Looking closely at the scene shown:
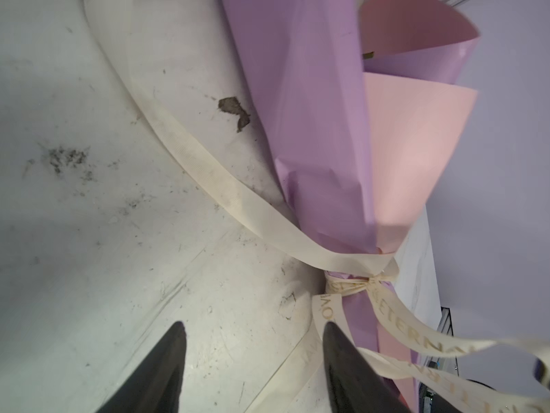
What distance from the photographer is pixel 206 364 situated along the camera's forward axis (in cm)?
15.6

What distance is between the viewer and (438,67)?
0.145 metres

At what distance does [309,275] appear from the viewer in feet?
0.812

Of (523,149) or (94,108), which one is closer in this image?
(94,108)

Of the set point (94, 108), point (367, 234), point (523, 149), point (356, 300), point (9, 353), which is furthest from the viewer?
point (523, 149)

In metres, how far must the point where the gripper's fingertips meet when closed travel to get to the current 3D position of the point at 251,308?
0.099

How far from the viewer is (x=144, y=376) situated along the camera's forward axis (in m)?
0.064

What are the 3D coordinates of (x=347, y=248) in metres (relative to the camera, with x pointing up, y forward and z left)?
(-0.032, 0.197, -0.058)

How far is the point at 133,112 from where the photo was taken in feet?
0.442

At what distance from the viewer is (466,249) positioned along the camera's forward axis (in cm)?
63.9

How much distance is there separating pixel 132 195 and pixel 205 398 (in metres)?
0.133

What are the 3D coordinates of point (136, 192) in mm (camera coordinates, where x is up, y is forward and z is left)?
(8, 133, 83)

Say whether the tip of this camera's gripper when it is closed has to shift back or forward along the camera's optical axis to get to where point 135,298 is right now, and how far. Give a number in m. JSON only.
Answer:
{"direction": "forward", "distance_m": 0.034}

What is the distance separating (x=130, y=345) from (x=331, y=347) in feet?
0.359

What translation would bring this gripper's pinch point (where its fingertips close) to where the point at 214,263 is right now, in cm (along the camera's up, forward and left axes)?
(1.1, 7.3, 3.6)

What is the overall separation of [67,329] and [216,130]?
0.468 ft

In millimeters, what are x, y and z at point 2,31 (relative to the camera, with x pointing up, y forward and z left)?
(75, 96, 125)

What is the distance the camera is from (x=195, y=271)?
0.156m

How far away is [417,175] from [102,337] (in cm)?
21.8

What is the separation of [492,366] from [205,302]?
0.845 meters

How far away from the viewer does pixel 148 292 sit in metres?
0.134

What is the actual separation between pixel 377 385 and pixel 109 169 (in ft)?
0.487

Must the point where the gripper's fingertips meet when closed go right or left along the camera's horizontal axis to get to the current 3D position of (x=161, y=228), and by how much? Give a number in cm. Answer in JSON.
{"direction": "left", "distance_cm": 6.3}

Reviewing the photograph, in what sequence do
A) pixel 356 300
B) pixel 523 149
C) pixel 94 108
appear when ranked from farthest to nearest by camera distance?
pixel 523 149
pixel 356 300
pixel 94 108

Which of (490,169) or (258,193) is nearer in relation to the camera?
(258,193)

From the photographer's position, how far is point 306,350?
0.232 m

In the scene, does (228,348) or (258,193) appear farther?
(258,193)
